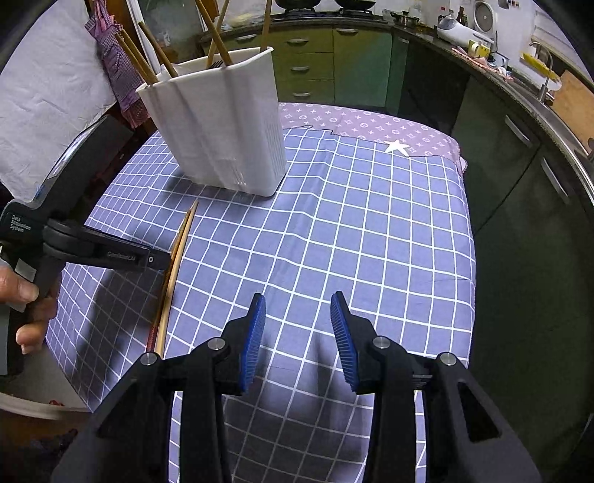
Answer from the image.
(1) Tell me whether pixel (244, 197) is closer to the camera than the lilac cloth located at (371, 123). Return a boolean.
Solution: True
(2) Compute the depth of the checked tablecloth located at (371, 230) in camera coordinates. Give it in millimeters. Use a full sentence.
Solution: In camera coordinates, the checked tablecloth located at (371, 230) has a depth of 226 mm.
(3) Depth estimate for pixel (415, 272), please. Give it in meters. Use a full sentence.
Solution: Pixel (415, 272) sits 0.198 m from the camera.
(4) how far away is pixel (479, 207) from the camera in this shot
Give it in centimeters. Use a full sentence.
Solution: Measured from the camera, pixel (479, 207) is 59.5 cm away.
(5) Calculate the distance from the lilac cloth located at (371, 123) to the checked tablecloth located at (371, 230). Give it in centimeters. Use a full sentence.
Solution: The lilac cloth located at (371, 123) and the checked tablecloth located at (371, 230) sit about 21.4 cm from each other.
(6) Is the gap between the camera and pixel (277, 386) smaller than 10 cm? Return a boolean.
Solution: False
